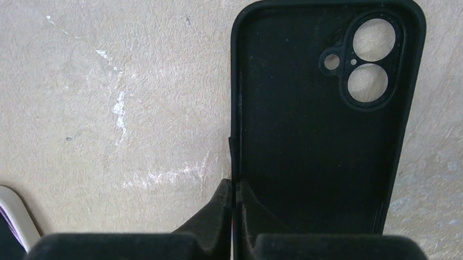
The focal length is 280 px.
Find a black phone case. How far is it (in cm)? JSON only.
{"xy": [316, 140], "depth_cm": 13.6}
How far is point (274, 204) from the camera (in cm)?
15.2
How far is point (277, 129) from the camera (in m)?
0.137
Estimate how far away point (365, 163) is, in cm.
13.7
